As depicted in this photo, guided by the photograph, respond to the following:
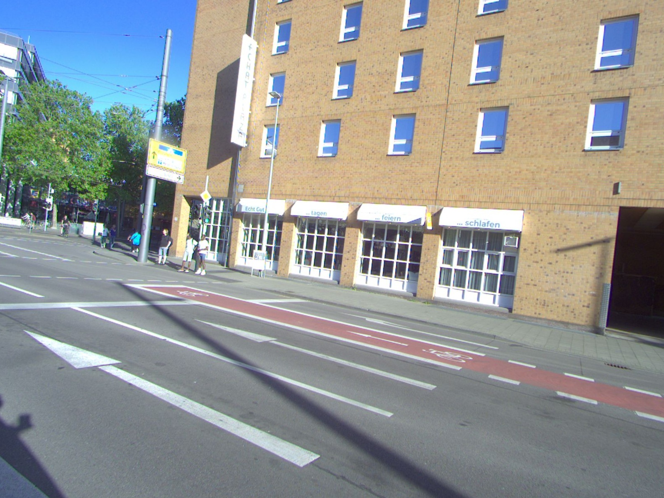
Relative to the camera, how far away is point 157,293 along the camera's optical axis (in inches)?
444

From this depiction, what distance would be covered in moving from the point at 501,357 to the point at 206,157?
70.7 ft

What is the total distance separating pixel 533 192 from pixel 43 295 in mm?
15487

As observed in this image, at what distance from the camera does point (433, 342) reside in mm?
9265

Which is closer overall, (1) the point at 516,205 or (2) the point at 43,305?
(2) the point at 43,305

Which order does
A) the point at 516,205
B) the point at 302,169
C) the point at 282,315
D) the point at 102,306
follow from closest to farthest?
the point at 102,306 → the point at 282,315 → the point at 516,205 → the point at 302,169

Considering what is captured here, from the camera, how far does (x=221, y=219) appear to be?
24.7 m

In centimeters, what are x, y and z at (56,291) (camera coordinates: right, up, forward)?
(-632, -93, 945)

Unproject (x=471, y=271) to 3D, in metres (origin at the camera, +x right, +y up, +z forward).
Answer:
(5.72, -0.89, 16.71)

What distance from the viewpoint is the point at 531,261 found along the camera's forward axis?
1522 centimetres

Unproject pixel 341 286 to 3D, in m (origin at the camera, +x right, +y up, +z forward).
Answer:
(0.44, -1.70, 19.48)

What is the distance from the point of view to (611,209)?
1404 cm

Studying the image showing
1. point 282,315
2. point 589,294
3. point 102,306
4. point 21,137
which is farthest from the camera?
point 21,137

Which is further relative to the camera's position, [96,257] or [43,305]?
[96,257]

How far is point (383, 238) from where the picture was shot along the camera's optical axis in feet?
75.7

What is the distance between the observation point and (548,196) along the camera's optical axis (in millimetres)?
15101

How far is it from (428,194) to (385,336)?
9753 millimetres

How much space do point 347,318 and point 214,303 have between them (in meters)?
3.61

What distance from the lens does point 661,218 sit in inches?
611

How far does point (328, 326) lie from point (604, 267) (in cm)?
1053

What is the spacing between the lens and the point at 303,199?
21035mm

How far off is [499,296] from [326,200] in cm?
906

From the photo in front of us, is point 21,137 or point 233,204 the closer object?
point 233,204
